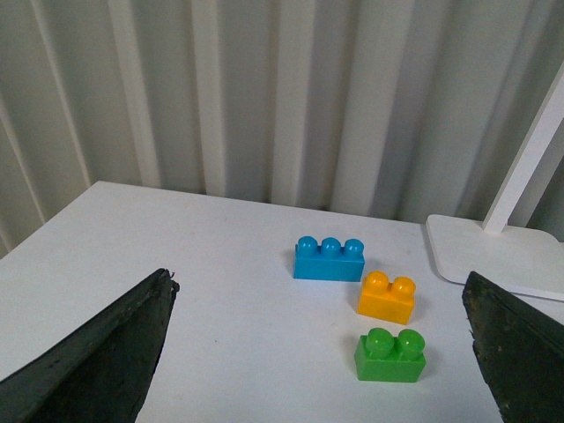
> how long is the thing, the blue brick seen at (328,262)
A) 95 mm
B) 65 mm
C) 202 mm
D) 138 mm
A) 95 mm
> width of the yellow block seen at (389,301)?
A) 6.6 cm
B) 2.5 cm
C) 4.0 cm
A) 6.6 cm
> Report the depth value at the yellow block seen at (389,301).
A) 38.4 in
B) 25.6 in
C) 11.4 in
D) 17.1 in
D) 17.1 in
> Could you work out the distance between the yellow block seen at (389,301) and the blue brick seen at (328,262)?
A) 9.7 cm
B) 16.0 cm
A) 9.7 cm
